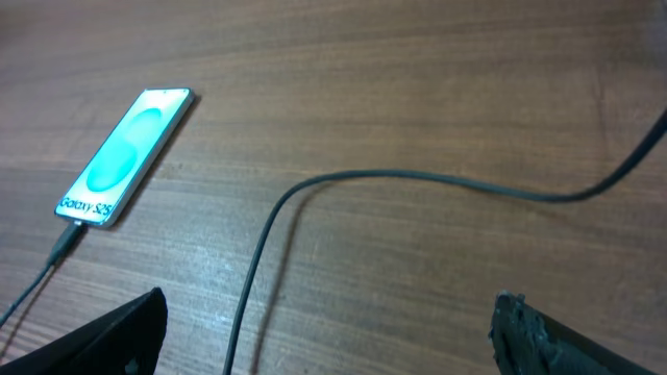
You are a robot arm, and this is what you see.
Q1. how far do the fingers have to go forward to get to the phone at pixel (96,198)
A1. ~16.7 cm

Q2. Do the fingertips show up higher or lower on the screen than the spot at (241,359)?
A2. higher

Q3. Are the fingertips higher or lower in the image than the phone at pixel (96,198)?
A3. lower

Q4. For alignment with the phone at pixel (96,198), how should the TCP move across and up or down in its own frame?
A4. 18.8 cm left and 4.9 cm down

